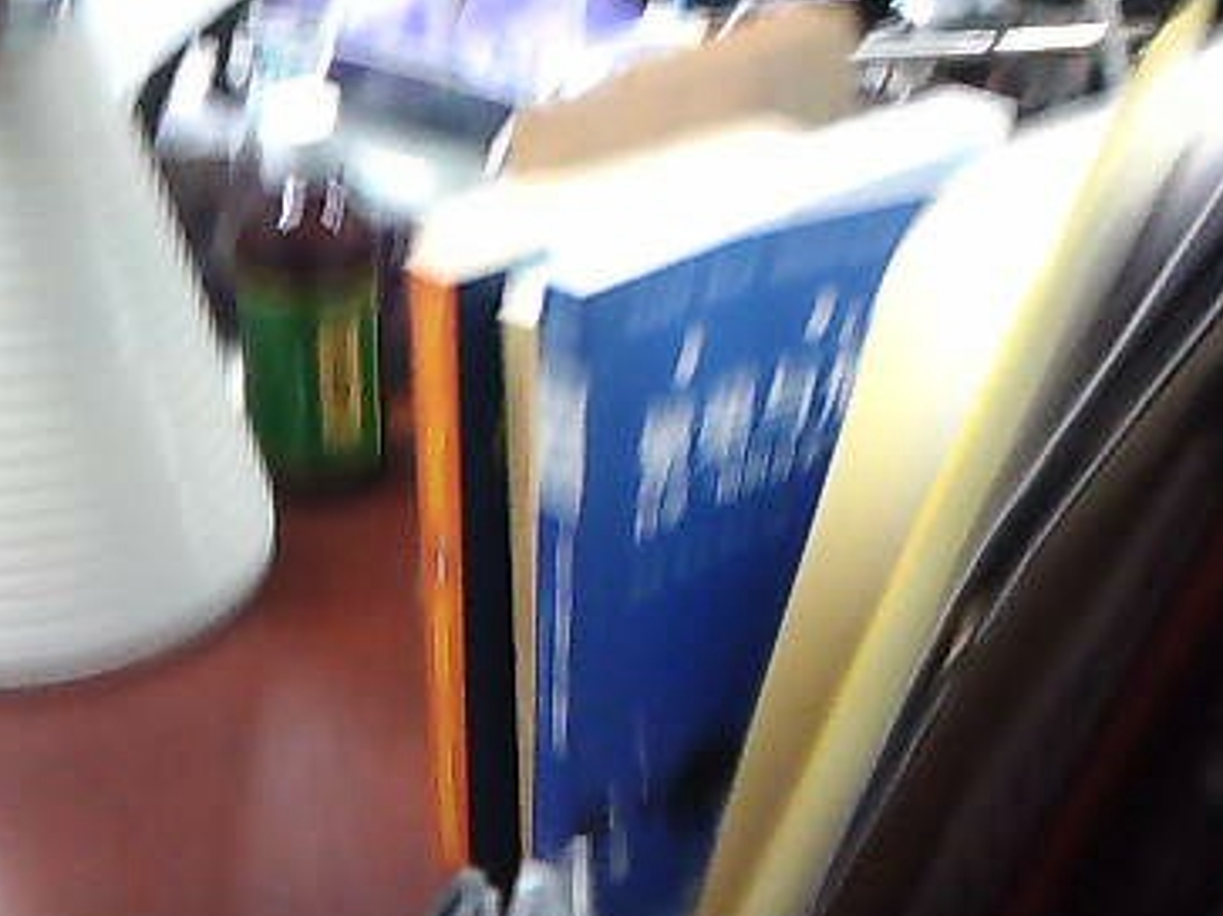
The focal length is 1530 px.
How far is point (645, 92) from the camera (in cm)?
45.3
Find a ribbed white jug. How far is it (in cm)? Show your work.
Pixel: (48, 489)
Edges: (40, 682), (75, 10)
Span in pixels = √((75 − 40)² + (682 − 10)²) = 673 px
True span ≈ 24.0 cm
Depth = focal length × true span / span in pixels = 1530 × 24.0 / 673 = 54.6 cm
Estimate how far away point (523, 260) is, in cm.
38.7
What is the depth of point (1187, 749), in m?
0.328
